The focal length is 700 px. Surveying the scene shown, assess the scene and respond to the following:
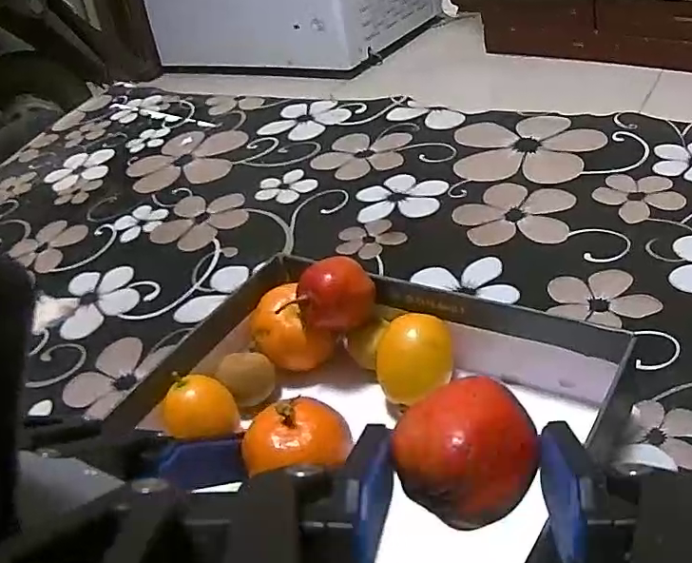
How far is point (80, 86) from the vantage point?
1.428 metres

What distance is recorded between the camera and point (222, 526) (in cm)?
8.8

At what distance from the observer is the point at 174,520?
0.085 metres

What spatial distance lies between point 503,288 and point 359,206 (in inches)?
5.00

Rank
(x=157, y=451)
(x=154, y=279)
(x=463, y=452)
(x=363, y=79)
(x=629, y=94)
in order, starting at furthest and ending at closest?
(x=363, y=79) > (x=629, y=94) > (x=154, y=279) > (x=157, y=451) > (x=463, y=452)

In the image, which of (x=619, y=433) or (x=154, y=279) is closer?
(x=619, y=433)

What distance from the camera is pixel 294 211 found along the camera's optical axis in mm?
456

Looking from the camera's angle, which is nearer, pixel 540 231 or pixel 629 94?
pixel 540 231

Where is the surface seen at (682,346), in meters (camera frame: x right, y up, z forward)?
(0.147, -0.029, 0.284)

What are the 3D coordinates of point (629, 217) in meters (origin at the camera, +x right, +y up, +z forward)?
(0.159, 0.036, 0.375)

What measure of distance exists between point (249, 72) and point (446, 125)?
1691 millimetres

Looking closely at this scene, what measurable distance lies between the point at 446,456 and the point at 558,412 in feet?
0.527

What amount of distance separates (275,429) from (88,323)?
0.201 meters

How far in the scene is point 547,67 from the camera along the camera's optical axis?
1725mm

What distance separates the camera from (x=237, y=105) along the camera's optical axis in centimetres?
63.0

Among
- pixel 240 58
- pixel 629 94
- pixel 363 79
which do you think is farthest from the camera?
pixel 240 58

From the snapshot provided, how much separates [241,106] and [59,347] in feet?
1.022

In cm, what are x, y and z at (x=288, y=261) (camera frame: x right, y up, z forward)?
(-2.7, 1.0, 33.5)

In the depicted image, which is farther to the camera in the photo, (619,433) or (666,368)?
(666,368)

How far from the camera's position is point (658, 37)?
1.546 metres

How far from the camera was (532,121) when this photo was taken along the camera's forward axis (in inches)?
19.28

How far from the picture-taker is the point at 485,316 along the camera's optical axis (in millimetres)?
278

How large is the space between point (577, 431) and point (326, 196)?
253 mm
